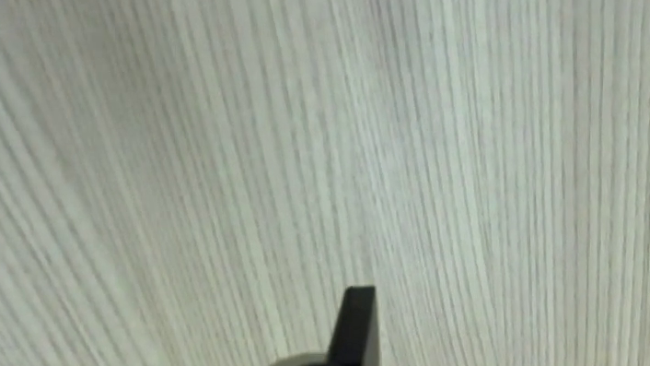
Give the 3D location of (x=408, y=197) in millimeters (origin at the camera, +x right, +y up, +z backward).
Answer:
(34, -6, -270)

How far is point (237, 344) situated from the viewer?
28.5 cm

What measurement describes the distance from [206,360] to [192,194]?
0.08m

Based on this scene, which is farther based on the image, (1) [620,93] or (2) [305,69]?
(1) [620,93]

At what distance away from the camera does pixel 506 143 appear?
0.878ft

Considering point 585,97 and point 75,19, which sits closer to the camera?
point 75,19

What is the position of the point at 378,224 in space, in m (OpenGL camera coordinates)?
(0.022, -0.017, -0.272)

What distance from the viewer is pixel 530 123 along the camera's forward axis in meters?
0.27

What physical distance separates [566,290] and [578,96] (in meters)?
0.10

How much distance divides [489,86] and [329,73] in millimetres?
62

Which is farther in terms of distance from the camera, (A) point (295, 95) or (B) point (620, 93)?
(B) point (620, 93)

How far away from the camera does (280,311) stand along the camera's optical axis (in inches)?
11.08

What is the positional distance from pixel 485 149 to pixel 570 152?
0.129ft

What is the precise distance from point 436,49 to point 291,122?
58 mm

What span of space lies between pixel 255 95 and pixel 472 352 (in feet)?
0.53

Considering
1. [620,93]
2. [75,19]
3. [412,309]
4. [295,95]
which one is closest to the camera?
[75,19]

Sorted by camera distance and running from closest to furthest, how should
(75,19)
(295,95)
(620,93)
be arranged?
(75,19) < (295,95) < (620,93)

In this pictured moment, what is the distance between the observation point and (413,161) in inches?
10.35

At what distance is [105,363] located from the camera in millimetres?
276

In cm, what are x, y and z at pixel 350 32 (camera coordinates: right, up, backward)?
(0.9, 5.1, -23.8)

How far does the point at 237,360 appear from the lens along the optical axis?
0.29 metres

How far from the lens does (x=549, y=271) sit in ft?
0.99

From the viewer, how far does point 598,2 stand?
0.25m
